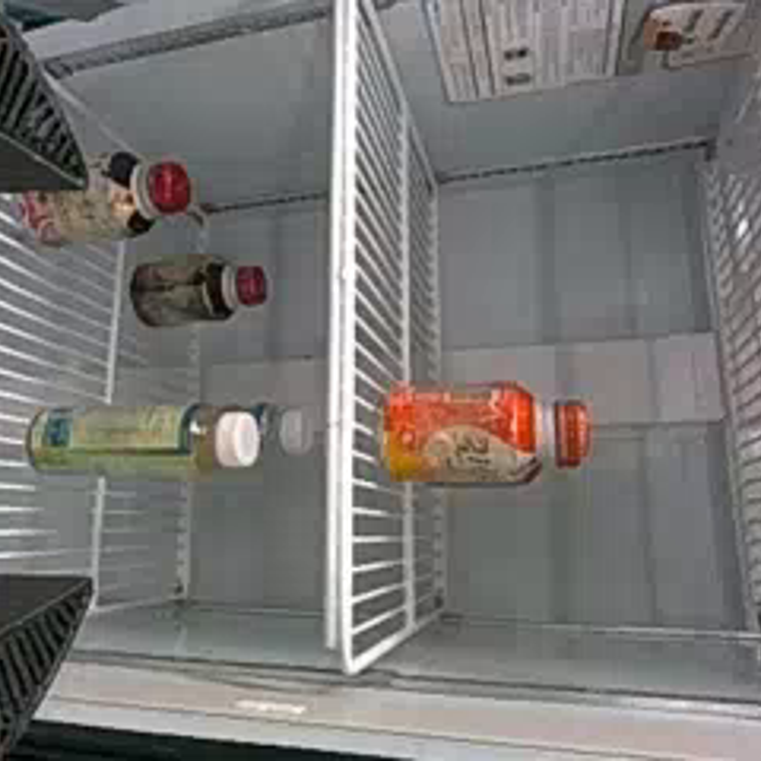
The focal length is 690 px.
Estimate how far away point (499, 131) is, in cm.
67.0
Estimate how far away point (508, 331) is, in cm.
74.0
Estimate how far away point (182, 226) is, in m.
0.817
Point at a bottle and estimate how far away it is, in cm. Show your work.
Location: (467, 435)
Endpoints: (382, 434), (588, 434)
Size in pixels = 588 - 382 = 206 px
Physical size ≈ 12.9 cm
Depth = focal length × physical size / size in pixels = 690 × 12.9 / 206 = 43.2 cm
